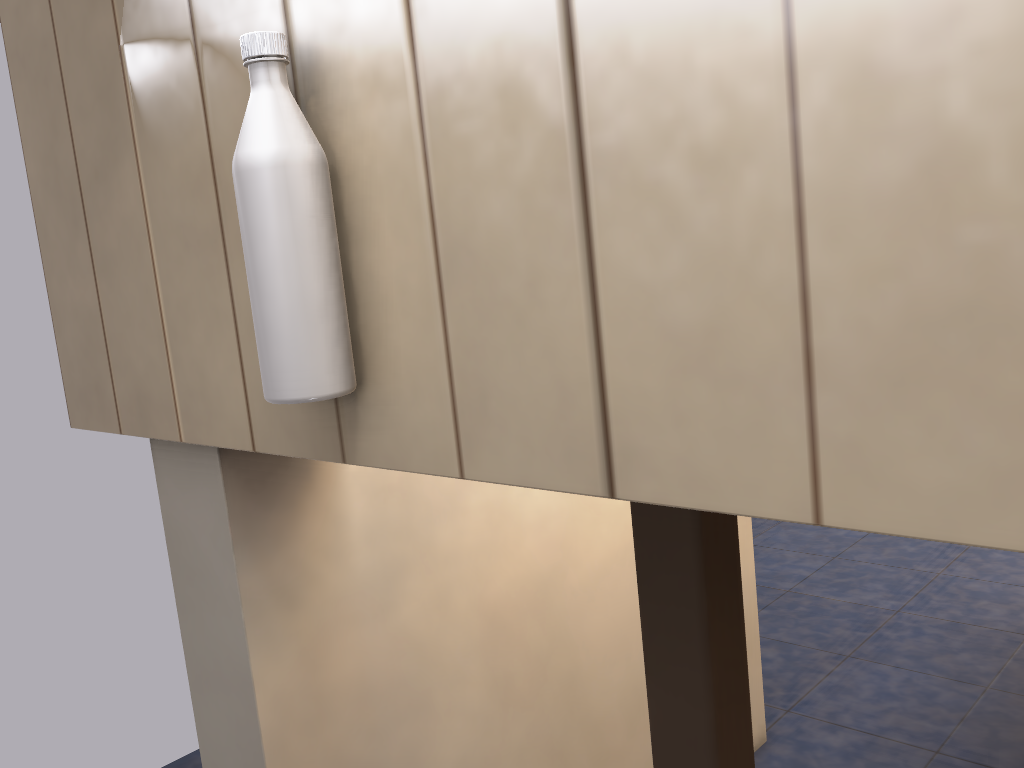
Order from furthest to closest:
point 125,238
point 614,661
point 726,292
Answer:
point 614,661 > point 125,238 > point 726,292

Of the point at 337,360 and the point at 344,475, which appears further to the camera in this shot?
the point at 344,475

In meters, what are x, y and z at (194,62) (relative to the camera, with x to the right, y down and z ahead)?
(-0.264, -0.267, 0.792)

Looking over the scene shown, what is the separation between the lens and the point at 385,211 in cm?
66.3

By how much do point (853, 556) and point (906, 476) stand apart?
2359 mm

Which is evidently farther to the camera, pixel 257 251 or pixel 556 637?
pixel 556 637

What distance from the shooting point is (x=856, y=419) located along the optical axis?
0.459 metres

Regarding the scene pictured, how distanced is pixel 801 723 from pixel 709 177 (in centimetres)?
157.4

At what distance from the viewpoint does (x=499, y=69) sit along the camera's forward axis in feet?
1.873

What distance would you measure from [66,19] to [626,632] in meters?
1.065

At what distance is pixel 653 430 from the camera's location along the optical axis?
0.541 m

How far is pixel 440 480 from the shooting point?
1.136 m

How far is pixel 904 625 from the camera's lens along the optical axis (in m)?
2.172

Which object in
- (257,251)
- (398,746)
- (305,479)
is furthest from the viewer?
(398,746)

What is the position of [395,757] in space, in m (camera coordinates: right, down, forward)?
(-0.134, 0.429, 1.095)

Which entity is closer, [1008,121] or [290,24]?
[1008,121]

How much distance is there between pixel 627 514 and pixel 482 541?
1.004 feet

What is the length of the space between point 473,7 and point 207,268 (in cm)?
37.8

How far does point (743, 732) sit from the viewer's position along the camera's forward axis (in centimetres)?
84.6

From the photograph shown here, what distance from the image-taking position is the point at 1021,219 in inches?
15.56

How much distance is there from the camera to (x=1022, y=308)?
1.315 ft

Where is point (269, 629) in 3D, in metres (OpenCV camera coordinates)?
(-0.246, 0.249, 0.967)

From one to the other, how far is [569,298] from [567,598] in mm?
828
